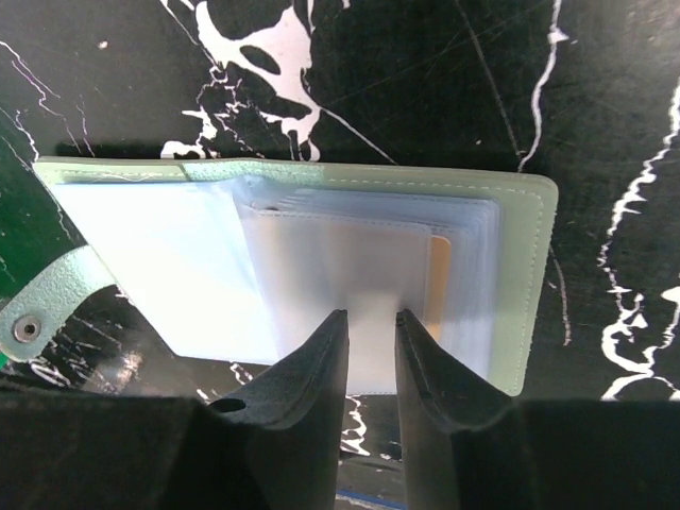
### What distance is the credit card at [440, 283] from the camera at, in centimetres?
13.6

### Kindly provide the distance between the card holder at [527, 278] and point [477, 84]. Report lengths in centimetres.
6.0

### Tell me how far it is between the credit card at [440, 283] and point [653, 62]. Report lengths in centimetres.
7.6

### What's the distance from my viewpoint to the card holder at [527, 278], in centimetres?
13.0

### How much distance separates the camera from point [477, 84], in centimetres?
9.7

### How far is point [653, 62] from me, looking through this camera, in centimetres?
8.3

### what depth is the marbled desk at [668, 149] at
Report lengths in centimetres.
9.4

